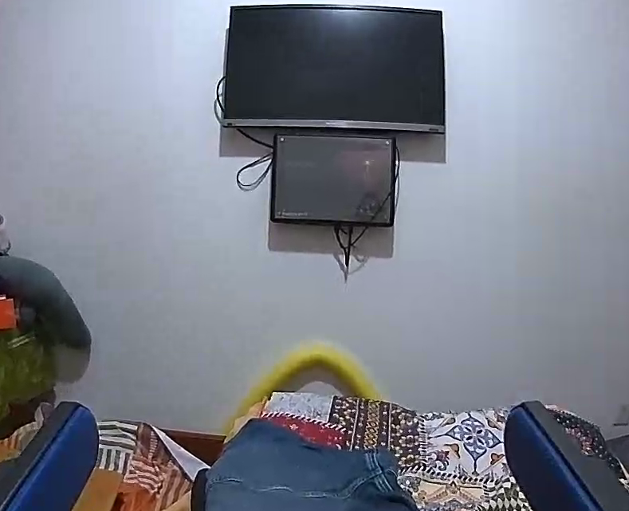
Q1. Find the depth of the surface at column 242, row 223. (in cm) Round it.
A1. 162 centimetres

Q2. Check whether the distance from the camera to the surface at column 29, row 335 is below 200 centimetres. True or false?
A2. true

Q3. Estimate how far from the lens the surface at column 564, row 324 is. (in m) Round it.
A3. 1.61 metres

